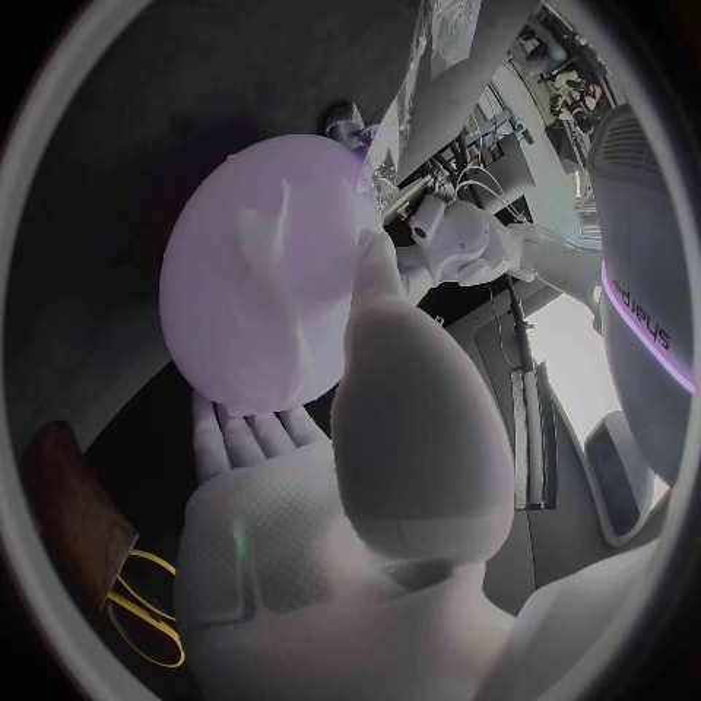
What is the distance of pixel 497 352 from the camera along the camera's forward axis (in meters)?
1.71

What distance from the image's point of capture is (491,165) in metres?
0.83

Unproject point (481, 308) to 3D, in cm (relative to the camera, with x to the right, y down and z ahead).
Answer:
(185.3, -43.9, 227.2)

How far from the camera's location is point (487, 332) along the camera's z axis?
1973 mm

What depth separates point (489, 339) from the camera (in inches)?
74.21

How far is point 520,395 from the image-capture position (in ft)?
1.51

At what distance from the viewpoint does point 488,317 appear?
2081mm

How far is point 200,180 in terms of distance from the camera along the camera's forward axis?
8.6 centimetres

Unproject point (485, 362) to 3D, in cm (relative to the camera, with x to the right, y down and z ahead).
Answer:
(148.8, 11.6, 176.3)

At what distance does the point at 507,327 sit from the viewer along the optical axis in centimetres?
175.8
